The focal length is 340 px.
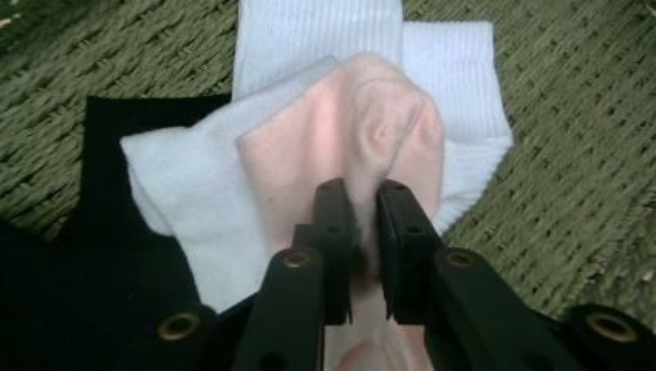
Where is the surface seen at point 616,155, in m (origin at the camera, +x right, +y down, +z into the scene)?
(0.152, -0.016, 0.176)

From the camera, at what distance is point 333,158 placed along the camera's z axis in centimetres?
10.0

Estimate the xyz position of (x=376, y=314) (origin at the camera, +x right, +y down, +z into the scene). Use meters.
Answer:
(0.014, 0.037, 0.096)

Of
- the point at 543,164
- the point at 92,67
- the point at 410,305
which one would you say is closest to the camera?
the point at 410,305

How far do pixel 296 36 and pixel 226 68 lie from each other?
3.3cm

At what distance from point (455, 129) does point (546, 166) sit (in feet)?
0.196

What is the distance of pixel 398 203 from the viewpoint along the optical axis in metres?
0.088

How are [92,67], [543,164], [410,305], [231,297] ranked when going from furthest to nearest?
1. [543,164]
2. [92,67]
3. [231,297]
4. [410,305]

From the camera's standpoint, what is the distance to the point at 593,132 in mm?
175

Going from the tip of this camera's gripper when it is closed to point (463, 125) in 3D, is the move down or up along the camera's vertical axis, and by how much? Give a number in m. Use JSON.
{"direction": "up", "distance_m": 0.034}

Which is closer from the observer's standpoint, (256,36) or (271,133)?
(271,133)

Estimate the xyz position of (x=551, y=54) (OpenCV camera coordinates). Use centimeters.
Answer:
(11.8, -6.9, 17.6)

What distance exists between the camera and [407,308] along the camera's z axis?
0.259 feet

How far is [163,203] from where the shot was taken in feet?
0.366

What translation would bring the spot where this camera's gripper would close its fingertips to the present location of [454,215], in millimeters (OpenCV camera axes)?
(41, 5, 22)

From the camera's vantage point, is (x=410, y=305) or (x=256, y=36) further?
(x=256, y=36)

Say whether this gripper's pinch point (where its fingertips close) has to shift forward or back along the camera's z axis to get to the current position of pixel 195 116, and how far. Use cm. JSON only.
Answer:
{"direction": "forward", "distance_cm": 1.9}

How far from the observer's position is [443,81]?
0.153m

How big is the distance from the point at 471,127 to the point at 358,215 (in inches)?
3.28

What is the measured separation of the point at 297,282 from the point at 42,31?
150mm

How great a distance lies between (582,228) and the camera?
167mm

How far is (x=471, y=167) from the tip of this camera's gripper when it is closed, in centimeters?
5.4

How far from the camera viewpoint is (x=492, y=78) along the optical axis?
15.8 cm

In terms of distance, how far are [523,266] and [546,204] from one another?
0.033m

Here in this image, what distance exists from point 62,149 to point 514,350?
157mm

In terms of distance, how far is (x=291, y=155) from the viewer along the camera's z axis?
97 mm

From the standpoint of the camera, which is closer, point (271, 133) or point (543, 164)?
point (271, 133)
